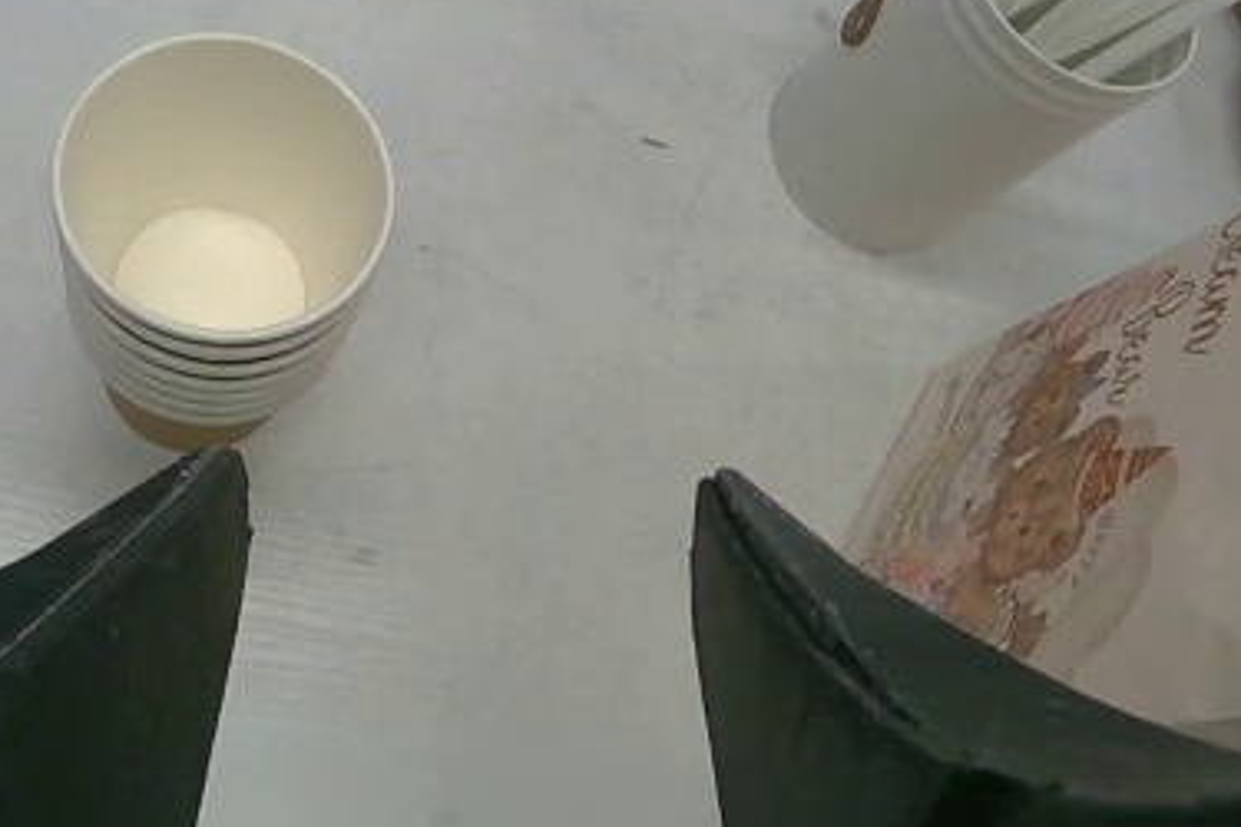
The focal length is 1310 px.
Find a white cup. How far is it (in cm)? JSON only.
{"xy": [908, 127], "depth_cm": 53.1}
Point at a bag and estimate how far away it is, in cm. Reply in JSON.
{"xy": [1219, 491], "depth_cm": 33.4}
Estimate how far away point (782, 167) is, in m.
0.604
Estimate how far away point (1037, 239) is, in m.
0.638
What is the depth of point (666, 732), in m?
0.500
